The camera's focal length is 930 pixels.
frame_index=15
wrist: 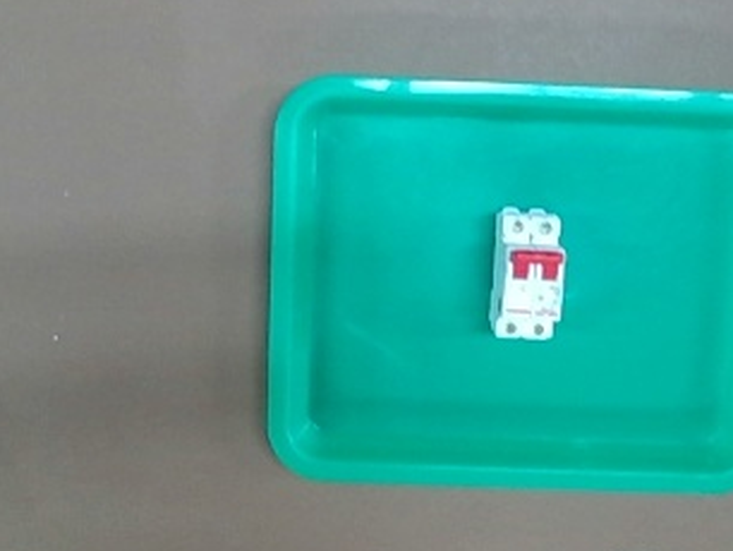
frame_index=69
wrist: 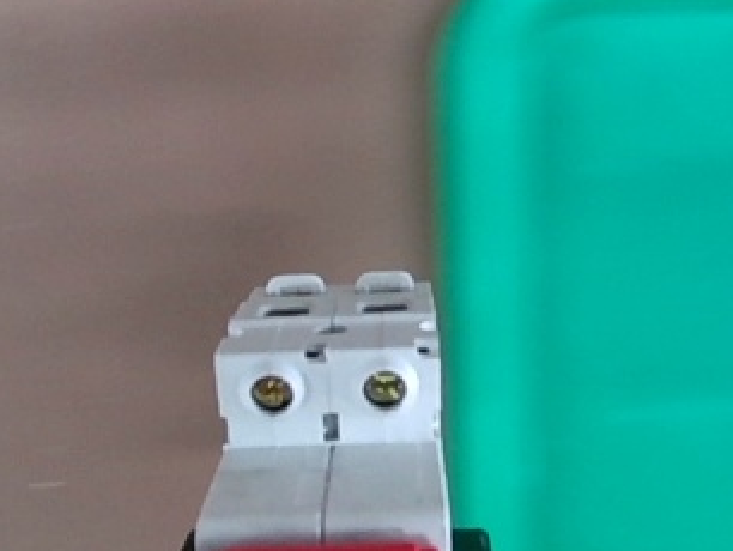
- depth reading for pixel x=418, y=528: 0.135 m
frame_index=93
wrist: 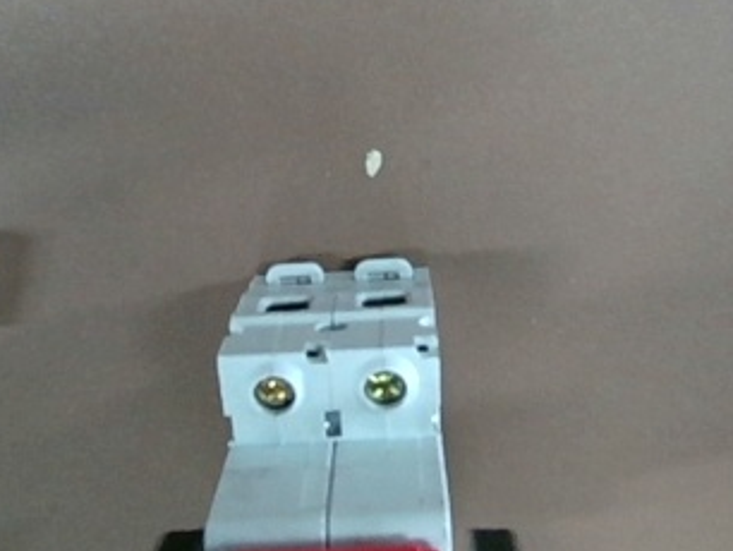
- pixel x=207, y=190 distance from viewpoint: 0.185 m
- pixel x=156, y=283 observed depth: 0.193 m
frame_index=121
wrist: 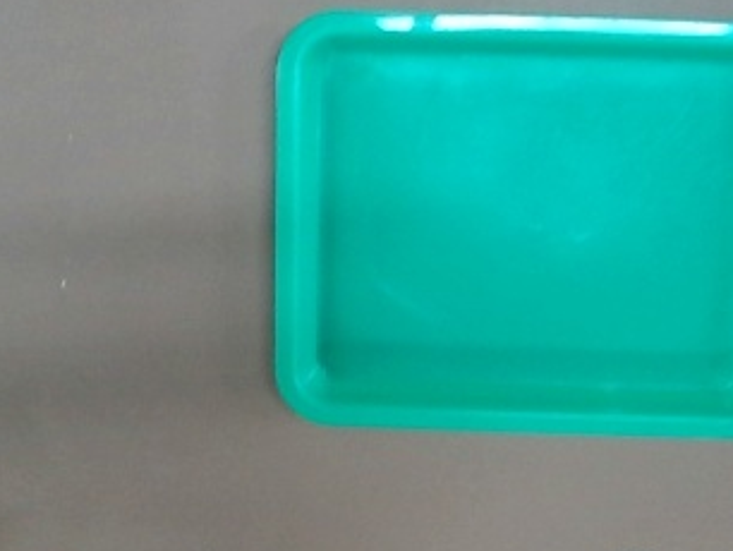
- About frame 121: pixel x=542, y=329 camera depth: 0.616 m
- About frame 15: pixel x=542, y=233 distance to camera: 0.571 m
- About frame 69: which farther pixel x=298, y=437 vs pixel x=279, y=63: Pixel x=279, y=63
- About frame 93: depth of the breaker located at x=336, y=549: 0.135 m
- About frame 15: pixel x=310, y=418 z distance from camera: 0.637 m
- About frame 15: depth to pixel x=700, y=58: 0.590 m
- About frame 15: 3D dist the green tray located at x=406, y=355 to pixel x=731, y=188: 0.244 m
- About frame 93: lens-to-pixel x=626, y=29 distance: 0.171 m
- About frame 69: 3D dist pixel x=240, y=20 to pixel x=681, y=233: 0.152 m
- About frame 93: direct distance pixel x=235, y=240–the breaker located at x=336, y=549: 0.074 m
